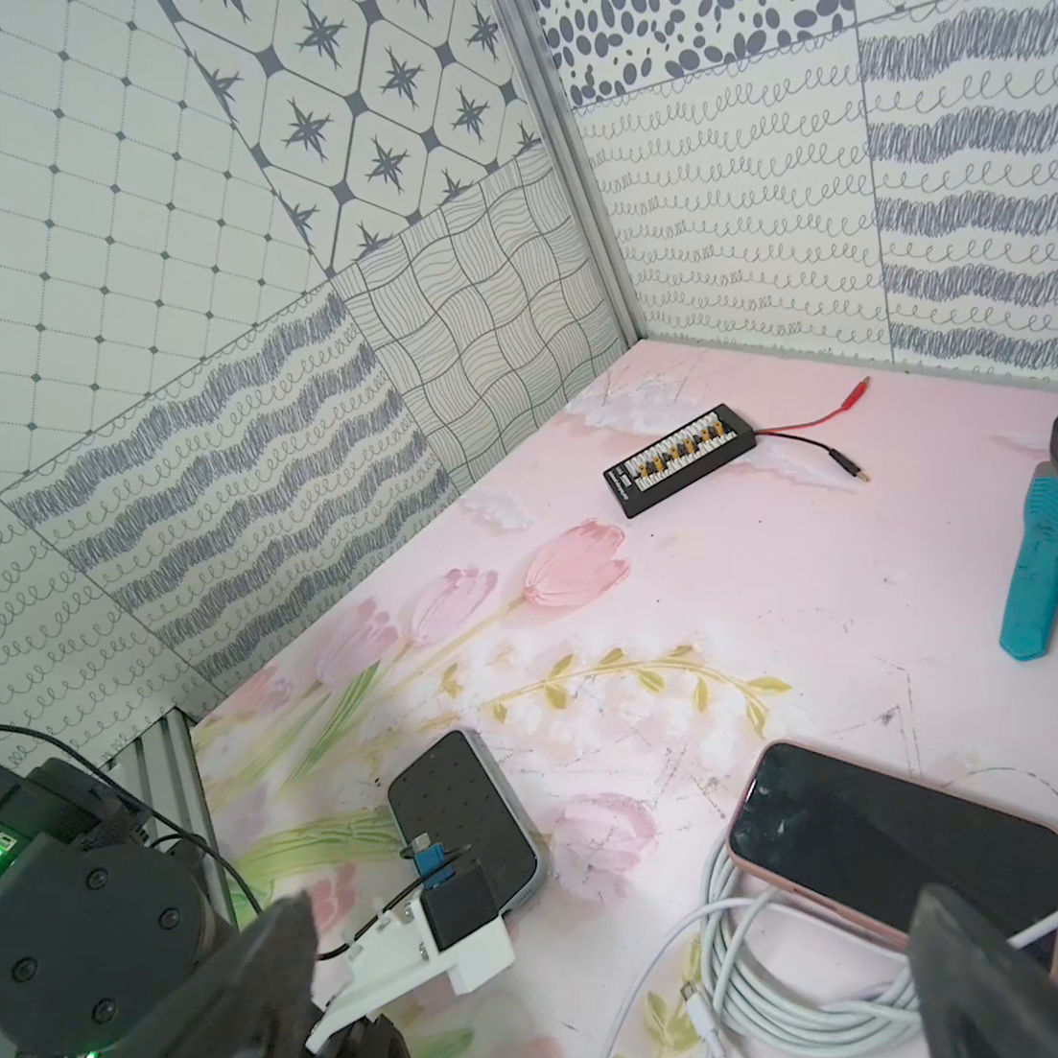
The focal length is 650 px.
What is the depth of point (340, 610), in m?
0.721
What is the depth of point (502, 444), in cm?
87.7
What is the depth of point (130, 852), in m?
0.227
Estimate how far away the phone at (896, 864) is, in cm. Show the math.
Real span ≈ 7.4 cm
Endpoints: (874, 934), (922, 785)
Span in the image = sqrt((922 - 874)^2 + (934 - 785)^2) = 157 px
Distance from the camera = focal length * real span / span in the image = 650 * 7.4 / 157 = 30.6 cm
